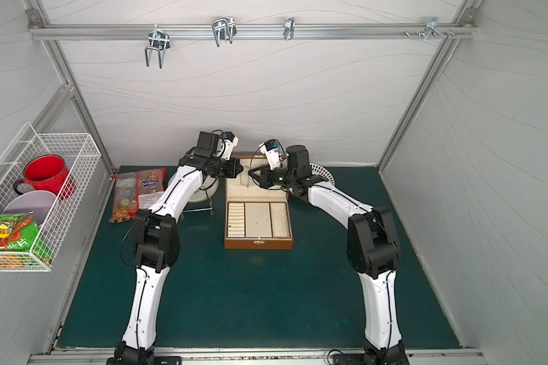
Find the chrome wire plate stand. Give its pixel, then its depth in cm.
(210, 209), 106.8 cm
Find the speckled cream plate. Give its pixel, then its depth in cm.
(208, 186), 90.4 cm
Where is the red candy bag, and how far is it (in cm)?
(134, 191), 109.5 cm
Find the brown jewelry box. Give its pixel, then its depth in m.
(258, 218), 0.999 m
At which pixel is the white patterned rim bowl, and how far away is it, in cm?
(316, 169), 120.1 cm
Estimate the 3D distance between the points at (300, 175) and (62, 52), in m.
0.817
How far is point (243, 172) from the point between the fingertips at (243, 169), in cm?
1.6
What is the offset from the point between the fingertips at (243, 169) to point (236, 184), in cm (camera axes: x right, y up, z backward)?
-2.4, -5.2, -4.2
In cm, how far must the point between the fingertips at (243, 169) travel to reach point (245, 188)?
8.4
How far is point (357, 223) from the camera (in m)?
0.585
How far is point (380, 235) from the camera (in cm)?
62.9
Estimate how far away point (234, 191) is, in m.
1.048
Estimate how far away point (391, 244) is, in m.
0.603
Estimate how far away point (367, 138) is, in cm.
116.4
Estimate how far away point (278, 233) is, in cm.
98.1
